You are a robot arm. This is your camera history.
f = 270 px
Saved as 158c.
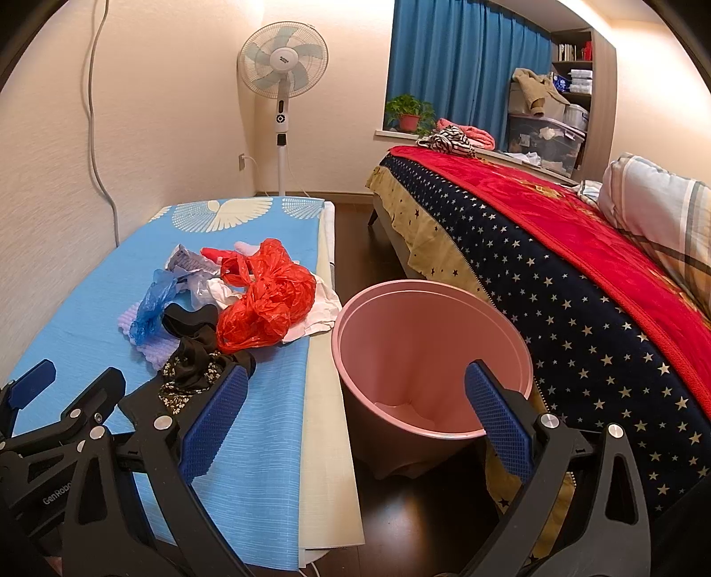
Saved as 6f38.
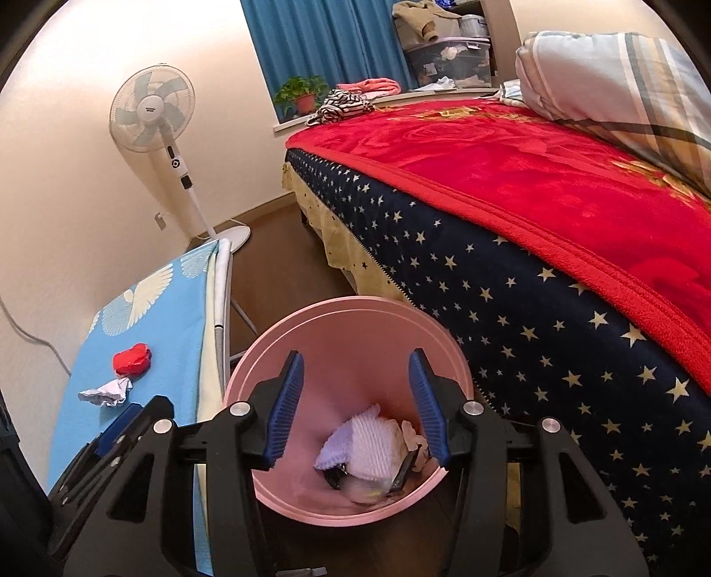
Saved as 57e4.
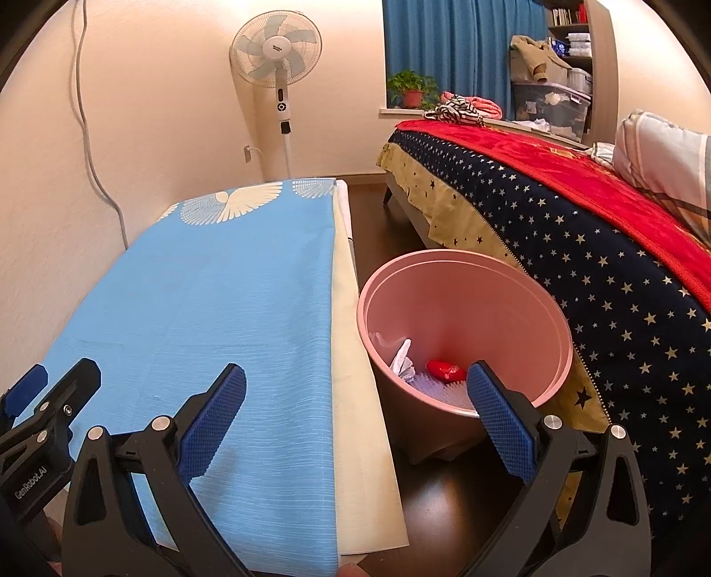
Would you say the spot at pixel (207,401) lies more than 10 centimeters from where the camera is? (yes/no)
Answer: no
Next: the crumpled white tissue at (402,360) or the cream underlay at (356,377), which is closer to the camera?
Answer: the cream underlay
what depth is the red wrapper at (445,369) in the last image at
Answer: 42.9 centimeters
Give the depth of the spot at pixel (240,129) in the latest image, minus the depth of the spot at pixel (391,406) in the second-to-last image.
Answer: 67.4 centimeters
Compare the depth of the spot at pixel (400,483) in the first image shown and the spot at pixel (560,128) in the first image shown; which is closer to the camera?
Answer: the spot at pixel (400,483) in the first image shown
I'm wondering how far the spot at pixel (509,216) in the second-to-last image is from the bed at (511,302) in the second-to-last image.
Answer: 5.5 centimeters
